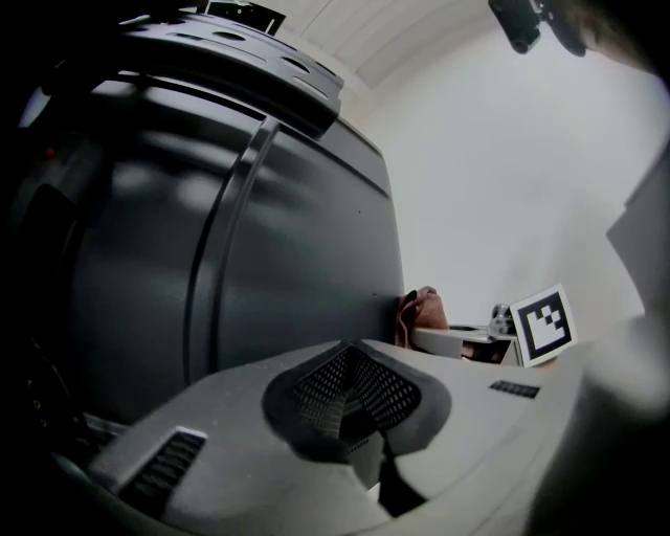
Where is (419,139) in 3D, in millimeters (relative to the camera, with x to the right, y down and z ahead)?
(324, -524, 510)

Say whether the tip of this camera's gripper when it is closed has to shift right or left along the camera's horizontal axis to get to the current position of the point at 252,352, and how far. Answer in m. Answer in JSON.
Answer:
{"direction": "left", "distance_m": 0.082}

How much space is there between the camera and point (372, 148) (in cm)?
31.5

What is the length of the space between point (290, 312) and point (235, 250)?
0.223 feet

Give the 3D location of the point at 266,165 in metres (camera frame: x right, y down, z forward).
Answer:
(-0.074, -0.100, 0.134)

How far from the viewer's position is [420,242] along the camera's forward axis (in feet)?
1.572

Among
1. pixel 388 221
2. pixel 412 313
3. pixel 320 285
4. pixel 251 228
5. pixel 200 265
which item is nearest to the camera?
pixel 200 265

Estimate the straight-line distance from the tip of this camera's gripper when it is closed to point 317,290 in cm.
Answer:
5.7

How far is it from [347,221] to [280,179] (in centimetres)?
9.2

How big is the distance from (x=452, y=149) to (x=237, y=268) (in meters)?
0.688

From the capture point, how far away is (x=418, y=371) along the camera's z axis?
2.54 inches

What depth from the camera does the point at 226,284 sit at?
105mm

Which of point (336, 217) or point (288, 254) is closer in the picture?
point (288, 254)

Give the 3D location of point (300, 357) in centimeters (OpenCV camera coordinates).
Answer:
(-2.5, 5.7, 8.9)

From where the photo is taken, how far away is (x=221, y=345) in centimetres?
9.1

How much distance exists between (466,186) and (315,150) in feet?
1.517

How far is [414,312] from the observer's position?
18.8 centimetres

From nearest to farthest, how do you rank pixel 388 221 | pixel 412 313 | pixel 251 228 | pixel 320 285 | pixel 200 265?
1. pixel 200 265
2. pixel 251 228
3. pixel 320 285
4. pixel 412 313
5. pixel 388 221

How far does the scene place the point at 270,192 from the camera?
0.433ft

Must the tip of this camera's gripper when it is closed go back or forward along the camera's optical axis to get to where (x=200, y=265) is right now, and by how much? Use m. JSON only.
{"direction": "back", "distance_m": 0.022}

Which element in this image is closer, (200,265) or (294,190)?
(200,265)

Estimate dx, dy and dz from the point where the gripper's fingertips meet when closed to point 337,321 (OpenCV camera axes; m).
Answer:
(-0.011, 0.003, 0.044)

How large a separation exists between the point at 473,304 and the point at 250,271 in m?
0.485

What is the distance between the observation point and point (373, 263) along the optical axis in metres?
0.210

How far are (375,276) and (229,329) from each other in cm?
17.1

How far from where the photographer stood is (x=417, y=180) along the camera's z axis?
511mm

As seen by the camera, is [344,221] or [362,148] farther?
[362,148]
